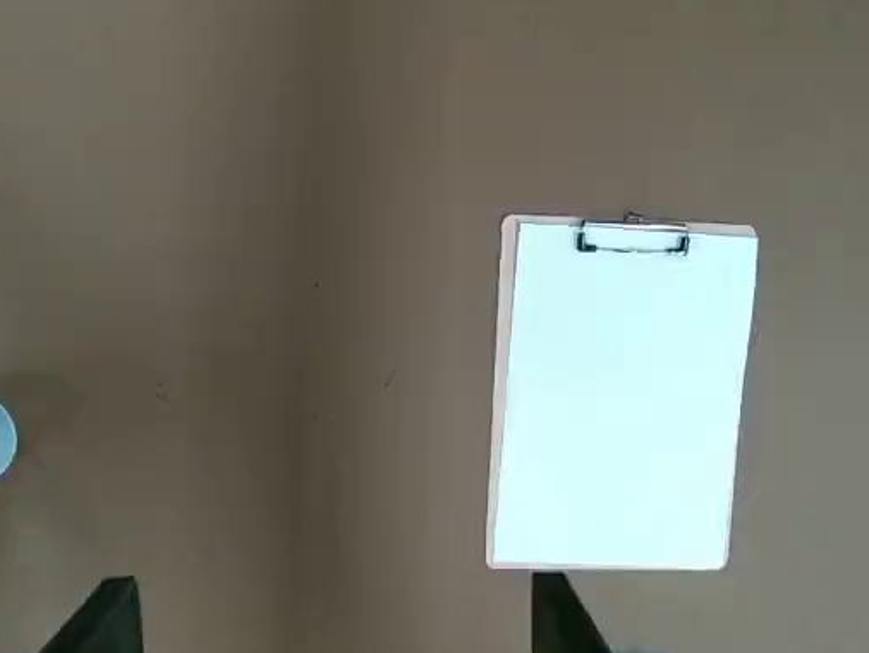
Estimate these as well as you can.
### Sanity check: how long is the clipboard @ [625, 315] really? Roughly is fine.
Best guess, 32 cm.

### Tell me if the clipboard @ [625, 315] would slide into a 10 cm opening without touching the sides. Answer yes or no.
No.

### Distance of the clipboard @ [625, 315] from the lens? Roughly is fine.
Roughly 58 cm.

